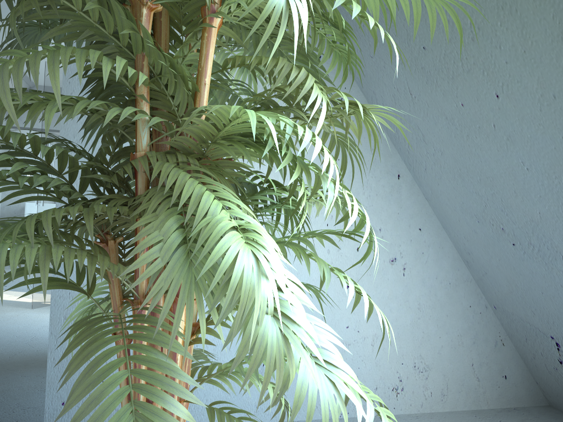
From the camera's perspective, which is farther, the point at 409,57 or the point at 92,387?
the point at 409,57

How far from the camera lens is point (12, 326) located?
178cm

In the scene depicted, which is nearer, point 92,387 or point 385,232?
point 92,387

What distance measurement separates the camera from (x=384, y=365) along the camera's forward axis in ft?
6.99

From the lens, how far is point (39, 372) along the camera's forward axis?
1.80m

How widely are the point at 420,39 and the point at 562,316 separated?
115cm

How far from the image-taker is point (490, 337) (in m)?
2.27

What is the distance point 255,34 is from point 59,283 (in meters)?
0.61

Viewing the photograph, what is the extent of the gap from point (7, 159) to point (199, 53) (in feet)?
1.14

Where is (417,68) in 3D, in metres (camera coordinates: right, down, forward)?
(0.47, -0.49, 1.69)

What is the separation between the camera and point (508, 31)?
1277mm

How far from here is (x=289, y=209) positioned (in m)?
1.03

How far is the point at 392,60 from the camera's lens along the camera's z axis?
178 cm

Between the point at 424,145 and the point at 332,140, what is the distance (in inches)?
38.7

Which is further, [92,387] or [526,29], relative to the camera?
[526,29]

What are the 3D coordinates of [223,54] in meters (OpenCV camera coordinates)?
(-0.14, -0.39, 1.20)

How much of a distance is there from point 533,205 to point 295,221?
3.18 feet

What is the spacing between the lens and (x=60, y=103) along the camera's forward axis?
649 millimetres

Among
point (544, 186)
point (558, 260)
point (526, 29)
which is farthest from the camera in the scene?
point (558, 260)

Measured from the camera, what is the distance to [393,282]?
2144 mm

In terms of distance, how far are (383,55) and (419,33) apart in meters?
0.25

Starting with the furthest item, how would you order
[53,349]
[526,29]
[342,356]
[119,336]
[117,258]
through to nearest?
1. [342,356]
2. [53,349]
3. [526,29]
4. [117,258]
5. [119,336]

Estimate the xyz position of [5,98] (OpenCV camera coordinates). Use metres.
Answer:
(-0.34, -0.14, 0.61)
